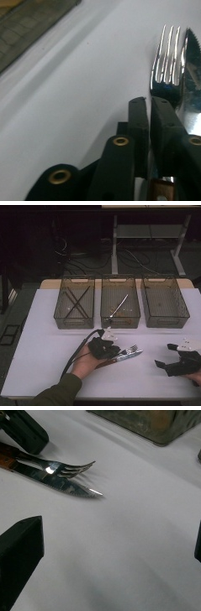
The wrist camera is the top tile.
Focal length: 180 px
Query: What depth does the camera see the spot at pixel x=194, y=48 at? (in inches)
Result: Around 5.3 in.
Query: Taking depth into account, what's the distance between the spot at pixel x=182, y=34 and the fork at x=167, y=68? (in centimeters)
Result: Straight line: 4.1 cm.
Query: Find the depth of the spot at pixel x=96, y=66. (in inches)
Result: Somewhere near 5.5 in.
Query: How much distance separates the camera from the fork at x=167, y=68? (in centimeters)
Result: Its depth is about 13.3 cm.
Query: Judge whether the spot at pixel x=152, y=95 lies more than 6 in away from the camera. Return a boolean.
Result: false
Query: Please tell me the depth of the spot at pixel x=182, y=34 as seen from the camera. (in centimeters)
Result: The camera is 14.7 cm from the spot at pixel x=182, y=34.
